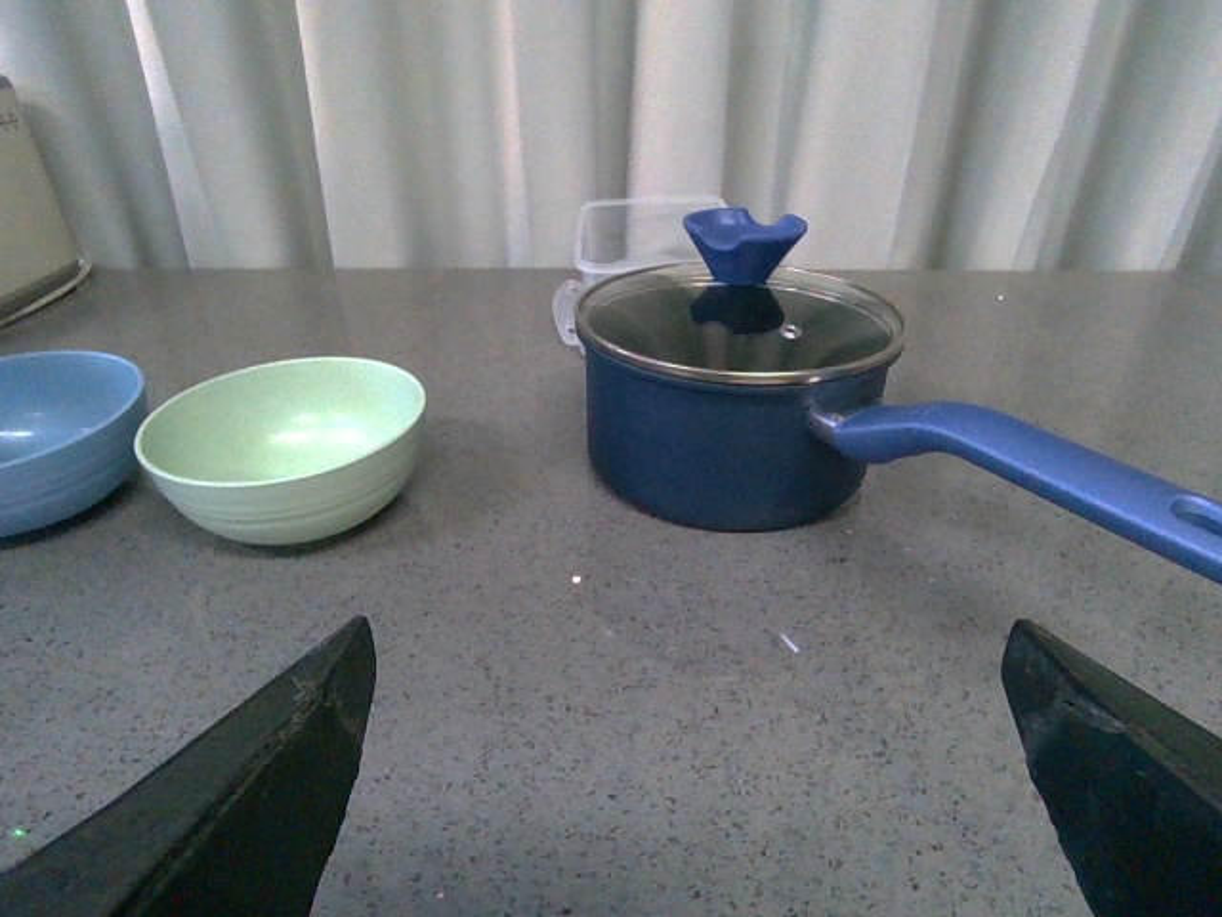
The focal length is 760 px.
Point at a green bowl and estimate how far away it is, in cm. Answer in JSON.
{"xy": [273, 453], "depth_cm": 43.0}
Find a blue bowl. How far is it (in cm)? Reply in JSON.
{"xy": [73, 409], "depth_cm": 44.9}
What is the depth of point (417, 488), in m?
0.422
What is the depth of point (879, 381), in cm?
36.3
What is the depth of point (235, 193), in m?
0.752
